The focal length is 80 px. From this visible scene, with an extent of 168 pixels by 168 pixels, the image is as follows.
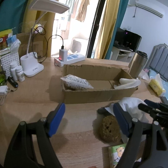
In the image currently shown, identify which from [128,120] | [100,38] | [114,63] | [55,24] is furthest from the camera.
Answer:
[55,24]

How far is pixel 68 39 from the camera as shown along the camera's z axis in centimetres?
222.0

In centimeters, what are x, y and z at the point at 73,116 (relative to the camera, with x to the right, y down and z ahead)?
(-2.9, 8.9, 20.6)

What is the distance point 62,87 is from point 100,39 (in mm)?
953

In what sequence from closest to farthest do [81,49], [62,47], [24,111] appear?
[24,111] → [62,47] → [81,49]

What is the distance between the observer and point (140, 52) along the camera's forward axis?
13.73 inches

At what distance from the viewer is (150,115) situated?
0.435 feet

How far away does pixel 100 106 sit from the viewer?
24.6 cm

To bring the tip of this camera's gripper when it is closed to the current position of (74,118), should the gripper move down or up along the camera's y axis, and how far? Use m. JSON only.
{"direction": "down", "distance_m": 0.059}

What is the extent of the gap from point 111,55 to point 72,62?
1.082 metres

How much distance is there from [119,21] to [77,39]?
1459mm

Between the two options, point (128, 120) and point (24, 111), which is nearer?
point (128, 120)

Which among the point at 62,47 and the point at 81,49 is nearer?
the point at 62,47

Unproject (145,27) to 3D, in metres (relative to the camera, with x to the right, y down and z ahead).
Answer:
(1.538, -1.448, 1.159)

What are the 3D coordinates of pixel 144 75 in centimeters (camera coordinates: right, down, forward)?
(40.5, -5.4, 41.4)

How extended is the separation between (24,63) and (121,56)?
1574 millimetres

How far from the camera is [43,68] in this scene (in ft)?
1.114

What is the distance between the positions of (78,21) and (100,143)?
181.4 cm

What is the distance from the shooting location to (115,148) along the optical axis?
12.4cm

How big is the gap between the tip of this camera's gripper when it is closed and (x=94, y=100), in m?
0.116

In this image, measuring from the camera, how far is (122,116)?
7.7 centimetres

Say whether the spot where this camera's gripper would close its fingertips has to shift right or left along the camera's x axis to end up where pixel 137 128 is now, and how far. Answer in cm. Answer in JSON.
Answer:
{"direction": "right", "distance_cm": 4.4}

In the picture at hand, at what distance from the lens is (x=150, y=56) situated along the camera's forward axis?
1445 mm

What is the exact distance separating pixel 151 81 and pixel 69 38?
250.8 cm

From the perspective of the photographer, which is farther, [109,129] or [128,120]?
[109,129]

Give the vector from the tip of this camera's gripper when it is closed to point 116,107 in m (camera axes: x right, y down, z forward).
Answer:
(0.037, -0.001, -0.032)

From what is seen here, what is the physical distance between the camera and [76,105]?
9.22 inches
